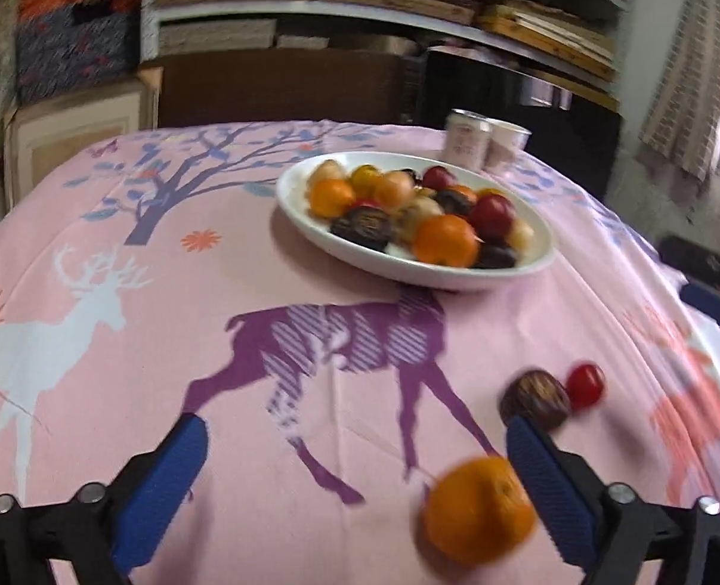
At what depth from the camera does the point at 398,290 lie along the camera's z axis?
0.263 m

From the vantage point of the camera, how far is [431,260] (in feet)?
0.833

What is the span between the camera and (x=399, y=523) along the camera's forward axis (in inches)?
5.31

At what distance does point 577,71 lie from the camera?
1.170m

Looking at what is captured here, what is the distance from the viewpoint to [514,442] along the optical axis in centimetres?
10.8

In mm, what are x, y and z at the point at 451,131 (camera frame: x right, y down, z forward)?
(135, -241, 498)

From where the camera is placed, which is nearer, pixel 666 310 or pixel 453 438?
pixel 453 438

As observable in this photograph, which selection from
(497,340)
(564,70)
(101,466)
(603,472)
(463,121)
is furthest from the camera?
(564,70)

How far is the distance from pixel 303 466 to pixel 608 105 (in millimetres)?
1824

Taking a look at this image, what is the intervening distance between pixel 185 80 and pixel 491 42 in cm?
109.3

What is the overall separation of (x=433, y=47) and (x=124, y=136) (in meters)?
1.097

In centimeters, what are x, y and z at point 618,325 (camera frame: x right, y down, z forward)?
(22.5, 2.5, 26.2)

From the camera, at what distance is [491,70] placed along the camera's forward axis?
1.046 m

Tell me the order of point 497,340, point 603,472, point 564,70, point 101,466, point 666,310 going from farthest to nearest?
point 564,70, point 666,310, point 497,340, point 603,472, point 101,466

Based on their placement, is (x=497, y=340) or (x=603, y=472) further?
(x=497, y=340)

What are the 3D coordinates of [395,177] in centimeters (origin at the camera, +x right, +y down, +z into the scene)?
(3.3, -10.6, 32.4)

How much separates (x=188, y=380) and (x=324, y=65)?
1177 millimetres

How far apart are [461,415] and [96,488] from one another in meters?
0.172

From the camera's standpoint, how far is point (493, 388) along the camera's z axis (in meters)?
0.203

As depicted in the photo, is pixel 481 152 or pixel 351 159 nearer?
pixel 351 159

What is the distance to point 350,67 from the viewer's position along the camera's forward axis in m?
1.063

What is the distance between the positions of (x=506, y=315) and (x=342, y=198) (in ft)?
0.527

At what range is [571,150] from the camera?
1.258m
